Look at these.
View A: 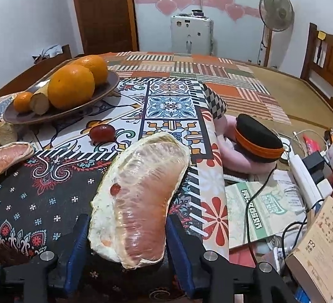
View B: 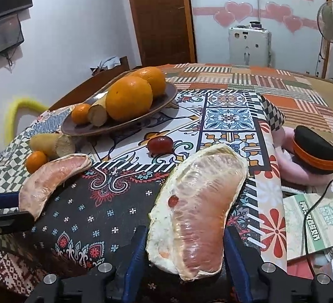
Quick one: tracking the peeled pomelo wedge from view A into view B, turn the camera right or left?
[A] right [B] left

A

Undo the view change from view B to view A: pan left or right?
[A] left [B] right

A

